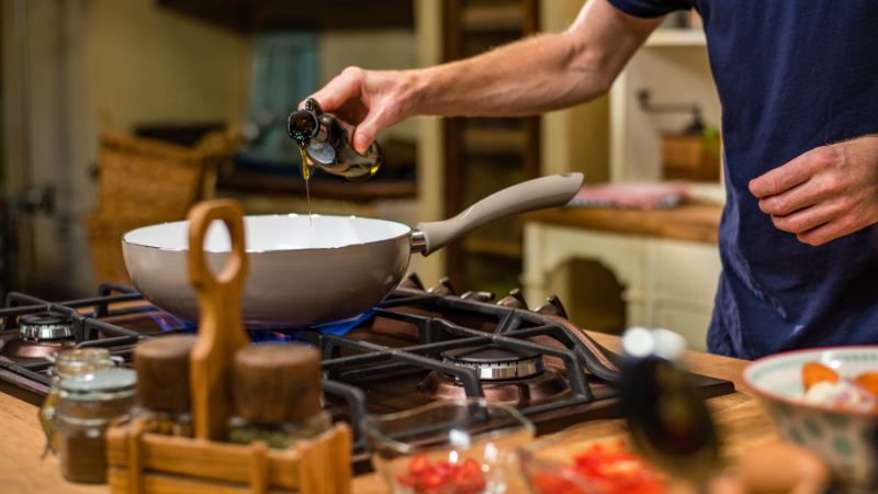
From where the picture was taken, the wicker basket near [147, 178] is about 381 centimetres away.
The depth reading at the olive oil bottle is 148 centimetres.
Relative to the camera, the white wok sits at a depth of 121 centimetres.
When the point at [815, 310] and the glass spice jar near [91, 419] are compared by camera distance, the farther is the point at [815, 310].
